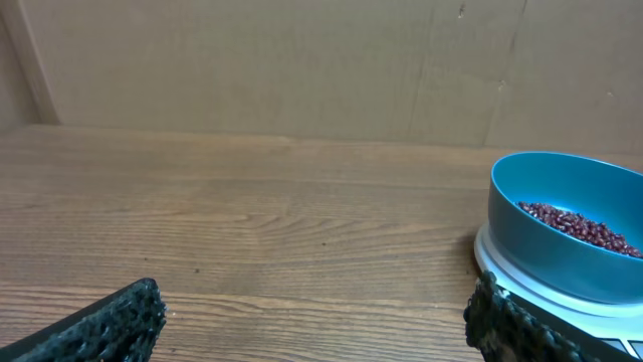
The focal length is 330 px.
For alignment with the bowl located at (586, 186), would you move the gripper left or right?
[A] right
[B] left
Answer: A
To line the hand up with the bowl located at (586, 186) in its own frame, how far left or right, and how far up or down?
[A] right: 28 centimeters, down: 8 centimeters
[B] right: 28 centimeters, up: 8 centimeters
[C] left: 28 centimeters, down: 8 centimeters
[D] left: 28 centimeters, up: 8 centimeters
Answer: A
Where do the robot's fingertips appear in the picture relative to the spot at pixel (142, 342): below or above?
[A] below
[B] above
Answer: B
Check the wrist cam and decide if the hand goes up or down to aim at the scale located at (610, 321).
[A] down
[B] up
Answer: A
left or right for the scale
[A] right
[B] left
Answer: A
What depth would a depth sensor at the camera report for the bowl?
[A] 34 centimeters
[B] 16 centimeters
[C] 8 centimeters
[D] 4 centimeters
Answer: A
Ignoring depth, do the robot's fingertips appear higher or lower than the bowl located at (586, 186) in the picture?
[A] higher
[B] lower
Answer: B
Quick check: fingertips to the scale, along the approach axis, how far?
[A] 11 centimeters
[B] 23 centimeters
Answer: A
